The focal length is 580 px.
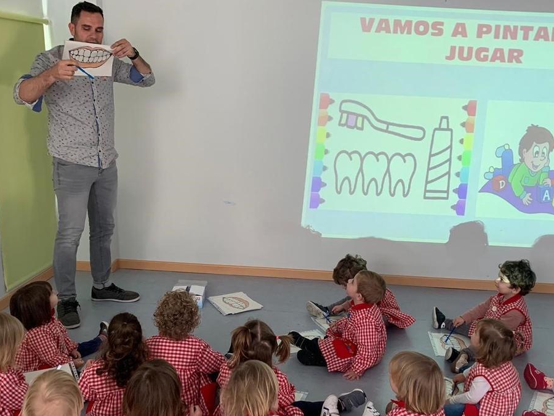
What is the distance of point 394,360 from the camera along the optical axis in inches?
82.4

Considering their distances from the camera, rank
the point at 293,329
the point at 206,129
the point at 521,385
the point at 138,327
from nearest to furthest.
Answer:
the point at 138,327
the point at 521,385
the point at 293,329
the point at 206,129

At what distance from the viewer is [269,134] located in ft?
13.0

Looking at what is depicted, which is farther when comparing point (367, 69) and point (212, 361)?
point (367, 69)

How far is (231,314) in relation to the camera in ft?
11.4

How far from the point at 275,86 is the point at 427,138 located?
1086mm

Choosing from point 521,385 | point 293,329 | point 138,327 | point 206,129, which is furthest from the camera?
point 206,129

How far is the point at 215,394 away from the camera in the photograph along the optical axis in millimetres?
2439

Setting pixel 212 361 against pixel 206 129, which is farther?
pixel 206 129

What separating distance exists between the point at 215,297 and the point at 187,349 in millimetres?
1401

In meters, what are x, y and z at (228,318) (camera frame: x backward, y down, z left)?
(-3.41, 0.65, 0.29)

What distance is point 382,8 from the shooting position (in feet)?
12.5

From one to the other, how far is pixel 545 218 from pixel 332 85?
1729 mm

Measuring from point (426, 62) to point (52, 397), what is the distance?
313cm

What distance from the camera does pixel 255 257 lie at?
165 inches

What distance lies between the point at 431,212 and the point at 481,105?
780 mm

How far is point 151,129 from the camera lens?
3.97 m

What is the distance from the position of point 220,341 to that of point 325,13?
2.19 metres

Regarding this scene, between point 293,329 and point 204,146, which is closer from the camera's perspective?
point 293,329

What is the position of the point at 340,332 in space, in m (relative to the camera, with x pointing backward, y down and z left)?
(-3.09, 0.66, -0.33)

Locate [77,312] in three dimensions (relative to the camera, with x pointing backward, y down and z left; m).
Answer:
(-3.28, 0.60, 1.15)

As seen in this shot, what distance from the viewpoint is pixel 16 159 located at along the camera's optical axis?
3.41 m

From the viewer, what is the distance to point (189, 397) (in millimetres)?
2296
